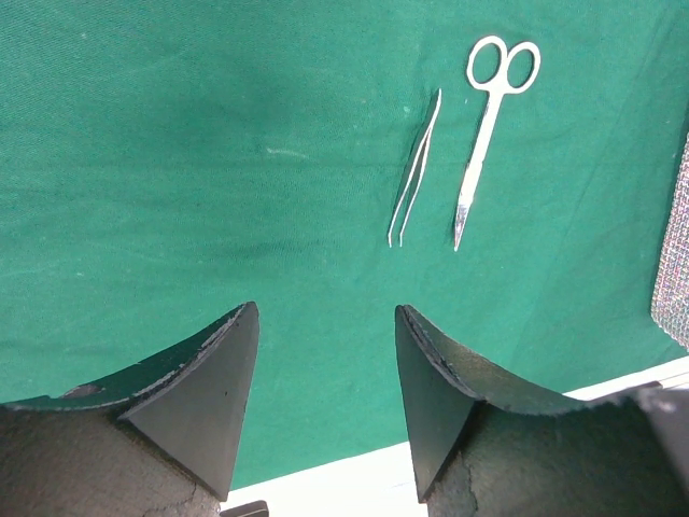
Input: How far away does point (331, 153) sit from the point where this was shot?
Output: about 0.235 metres
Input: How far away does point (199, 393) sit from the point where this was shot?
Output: about 0.089 metres
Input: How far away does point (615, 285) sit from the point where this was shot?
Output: about 0.427 metres
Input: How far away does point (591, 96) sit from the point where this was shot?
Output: about 0.285 metres
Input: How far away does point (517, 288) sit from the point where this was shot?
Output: about 0.364 metres
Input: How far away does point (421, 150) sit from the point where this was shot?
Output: about 0.256 metres
